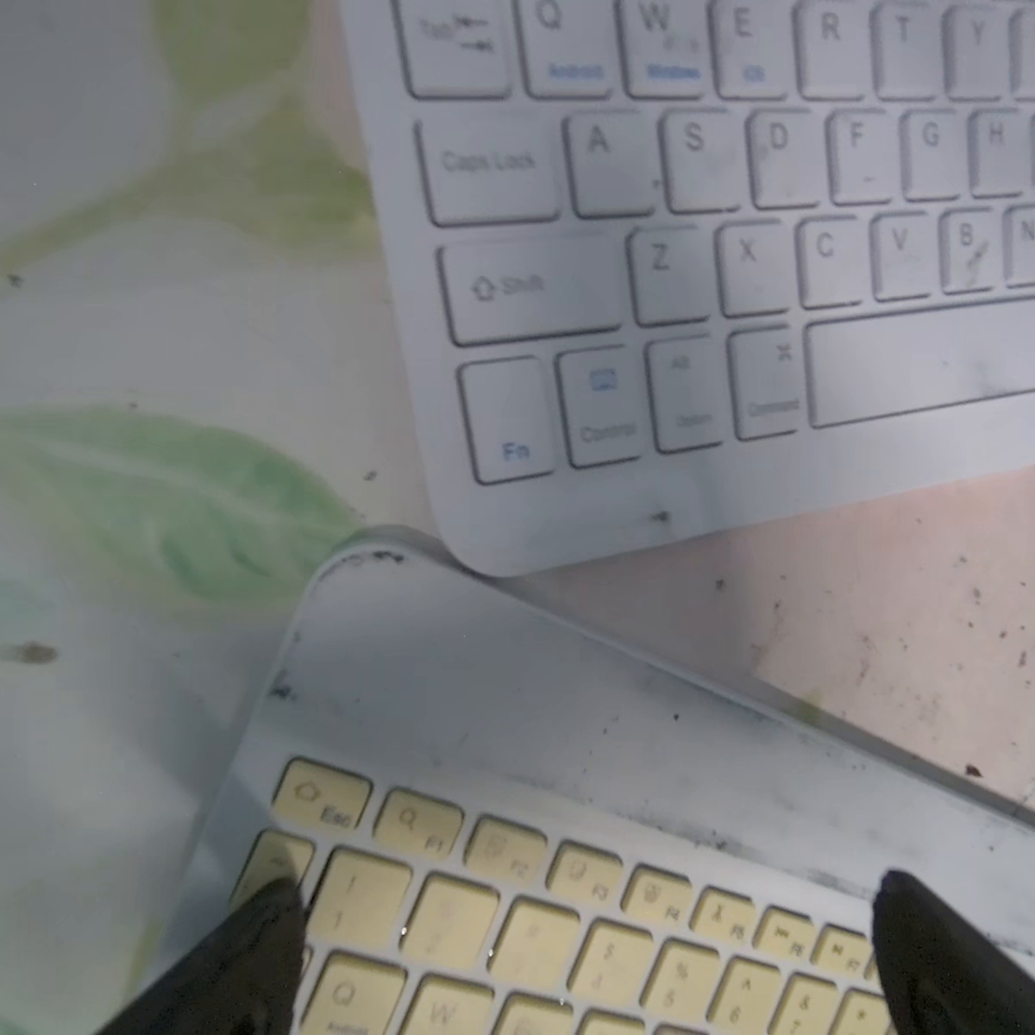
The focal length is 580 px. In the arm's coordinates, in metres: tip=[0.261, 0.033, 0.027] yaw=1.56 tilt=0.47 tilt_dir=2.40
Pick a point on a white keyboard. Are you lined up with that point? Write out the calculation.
White keyboard: at (817, 253)
Where the gripper would land: (568, 835)
Offset right in the image: about 0.050 m
Offset up in the image: about 0.102 m
Image right, in the arm's axes = (cos(yaw), sin(yaw)) = (cos(1.56), sin(1.56)) = (0.011, 1.000)
Image up, in the arm's axes = (-sin(yaw), cos(yaw)) = (-1.000, 0.011)
Move = offset right * image right + offset up * image up = 0.050 * (0.011, 1.000) + 0.102 * (-1.000, 0.011) = (-0.101, 0.051) m
Target = tip + move = (0.261, 0.033) + (-0.101, 0.051) = (0.160, 0.084) m
Length of the move = sqrt((-0.101)^2 + 0.051^2) = 0.113 m
Lined up (within 0.02 m)? 0.113 >= 0.02, so no
